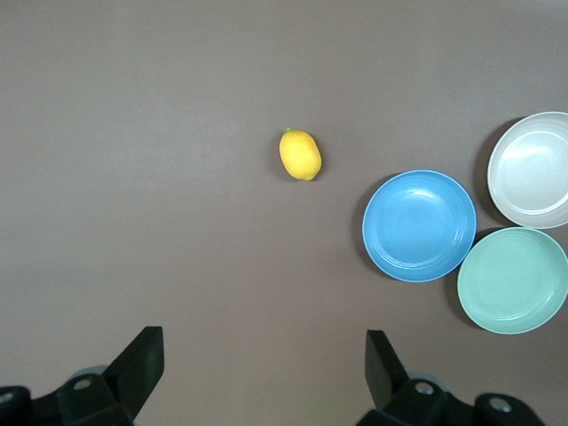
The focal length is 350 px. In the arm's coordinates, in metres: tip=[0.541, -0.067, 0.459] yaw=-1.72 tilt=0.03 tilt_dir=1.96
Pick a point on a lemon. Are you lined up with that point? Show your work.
Lemon: at (300, 155)
Going straight down, the gripper lands at: (287, 225)
Offset right in the image ~ 0.023 m
Offset up in the image ~ 0.120 m
Image right, in the arm's axes = (cos(yaw), sin(yaw)) = (cos(-1.72), sin(-1.72)) = (-0.149, -0.989)
Image up, in the arm's axes = (-sin(yaw), cos(yaw)) = (0.989, -0.149)
Move = offset right * image right + offset up * image up = 0.023 * (-0.149, -0.989) + 0.120 * (0.989, -0.149) = (0.115, -0.041) m
Target = tip + move = (0.541, -0.067) + (0.115, -0.041) = (0.656, -0.108) m
Length of the move = sqrt(0.115**2 + (-0.041)**2) = 0.122 m
Lined up (within 0.02 m)? 0.122 >= 0.02, so no
